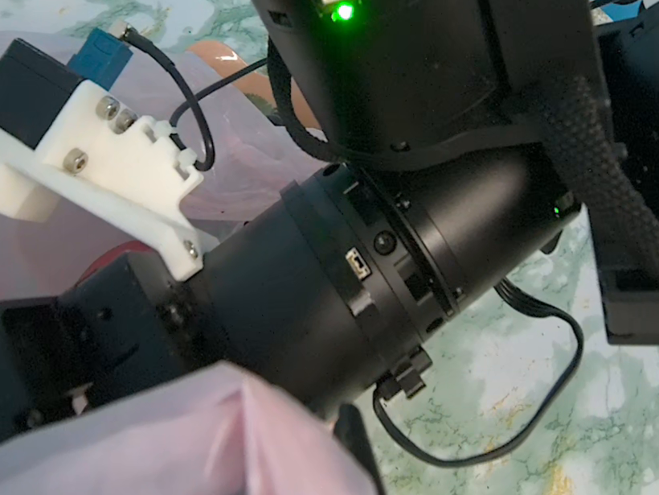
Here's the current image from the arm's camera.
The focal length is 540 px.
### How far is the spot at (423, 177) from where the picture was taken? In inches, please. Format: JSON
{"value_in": 5.2}

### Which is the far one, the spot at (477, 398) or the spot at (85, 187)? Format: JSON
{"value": "spot at (477, 398)"}

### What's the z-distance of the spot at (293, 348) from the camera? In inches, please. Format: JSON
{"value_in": 5.3}

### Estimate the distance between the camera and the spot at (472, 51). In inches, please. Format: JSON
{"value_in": 4.0}

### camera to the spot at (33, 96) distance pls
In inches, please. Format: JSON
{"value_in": 5.7}

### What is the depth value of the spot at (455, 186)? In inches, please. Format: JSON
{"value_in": 5.2}

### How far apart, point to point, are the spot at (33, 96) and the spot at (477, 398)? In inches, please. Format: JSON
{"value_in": 13.4}

